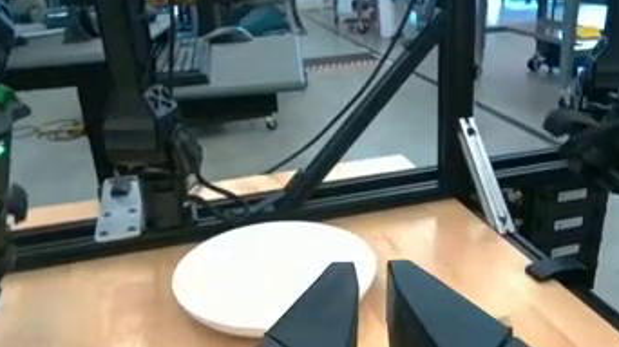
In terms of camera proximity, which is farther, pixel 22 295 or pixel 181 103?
pixel 181 103

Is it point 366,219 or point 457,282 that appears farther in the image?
point 366,219

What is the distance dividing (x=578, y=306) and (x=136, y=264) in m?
0.45

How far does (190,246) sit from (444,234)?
0.29 m

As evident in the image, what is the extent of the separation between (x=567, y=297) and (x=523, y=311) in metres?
0.05

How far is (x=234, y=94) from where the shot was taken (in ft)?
3.78

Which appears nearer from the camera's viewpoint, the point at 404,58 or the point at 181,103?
the point at 404,58

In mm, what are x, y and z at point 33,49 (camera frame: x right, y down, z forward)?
(-568, -255, 1226)

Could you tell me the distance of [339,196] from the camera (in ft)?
2.46

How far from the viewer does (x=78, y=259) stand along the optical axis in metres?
0.66

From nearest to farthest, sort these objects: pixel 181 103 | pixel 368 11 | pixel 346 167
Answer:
pixel 346 167 < pixel 181 103 < pixel 368 11

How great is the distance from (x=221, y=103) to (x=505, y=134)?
7.913 feet

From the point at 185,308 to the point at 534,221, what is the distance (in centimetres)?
50.0

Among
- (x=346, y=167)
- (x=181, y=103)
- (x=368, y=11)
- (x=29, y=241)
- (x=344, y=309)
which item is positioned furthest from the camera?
(x=368, y=11)

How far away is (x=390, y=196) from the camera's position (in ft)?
2.42

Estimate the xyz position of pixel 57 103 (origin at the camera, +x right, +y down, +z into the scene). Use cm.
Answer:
(-175.0, -48.2, 412.5)

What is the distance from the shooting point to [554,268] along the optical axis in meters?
0.57

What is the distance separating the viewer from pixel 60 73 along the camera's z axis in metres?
1.14

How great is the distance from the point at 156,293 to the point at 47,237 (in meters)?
0.19

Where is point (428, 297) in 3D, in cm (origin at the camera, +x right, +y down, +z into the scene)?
(1.8, 1.8, 8.6)

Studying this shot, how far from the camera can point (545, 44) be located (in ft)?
14.22

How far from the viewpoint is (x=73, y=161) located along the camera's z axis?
10.513 ft

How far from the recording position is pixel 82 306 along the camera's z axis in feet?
1.88
